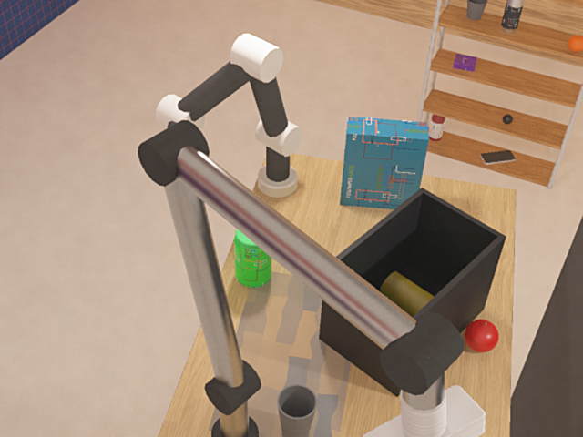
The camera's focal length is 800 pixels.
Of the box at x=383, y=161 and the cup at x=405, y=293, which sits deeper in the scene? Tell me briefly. Probably the box.
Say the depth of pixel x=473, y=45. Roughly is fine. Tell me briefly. The camera is 4.2 m from pixel x=473, y=45.
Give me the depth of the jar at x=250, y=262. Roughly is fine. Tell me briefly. Depth: 1.6 m.
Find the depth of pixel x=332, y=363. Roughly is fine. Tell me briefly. About 1.6 m.
